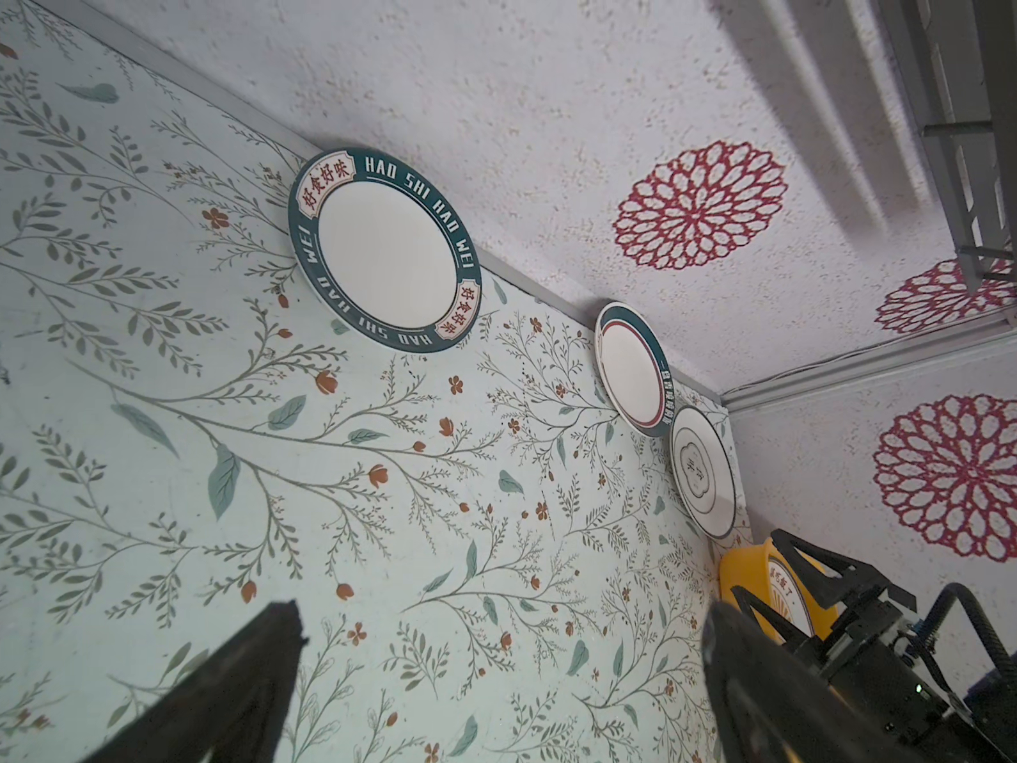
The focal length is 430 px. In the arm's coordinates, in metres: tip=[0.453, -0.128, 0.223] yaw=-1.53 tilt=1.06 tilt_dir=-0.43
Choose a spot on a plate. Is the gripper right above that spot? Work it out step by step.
Plate: pixel (384, 249)
Spot straight below the gripper: (253, 607)
Offset right in the image ≈ 0.048 m
Offset up in the image ≈ 0.263 m
Image right, in the arm's axes = (cos(yaw), sin(yaw)) = (cos(-1.53), sin(-1.53)) = (0.041, -0.999)
Image up, in the arm's axes = (-sin(yaw), cos(yaw)) = (0.999, 0.041)
Move = offset right × image right + offset up × image up = 0.048 × (0.041, -0.999) + 0.263 × (0.999, 0.041) = (0.265, -0.037) m
New position = tip + move = (0.453, -0.128) + (0.265, -0.037) = (0.718, -0.165) m
Distance to move = √(0.265² + (-0.037)²) = 0.268 m
Lined up (within 0.02 m)? 0.268 ≥ 0.02, so no
